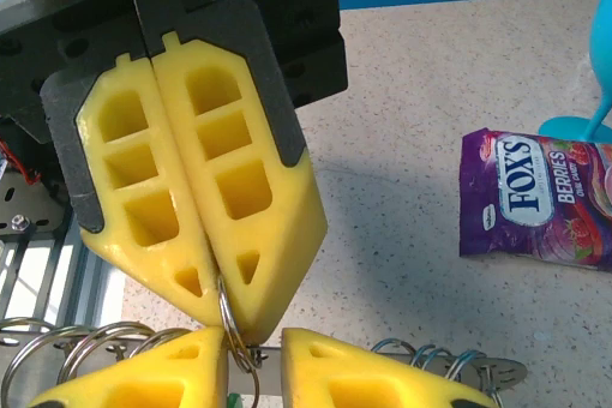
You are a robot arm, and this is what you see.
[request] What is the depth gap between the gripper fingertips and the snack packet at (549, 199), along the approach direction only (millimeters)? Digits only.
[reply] 234
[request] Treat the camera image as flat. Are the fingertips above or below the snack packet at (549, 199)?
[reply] below
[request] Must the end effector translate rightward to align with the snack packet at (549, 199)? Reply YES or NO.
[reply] YES
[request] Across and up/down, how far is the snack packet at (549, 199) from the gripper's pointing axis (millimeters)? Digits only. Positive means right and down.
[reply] (220, 95)
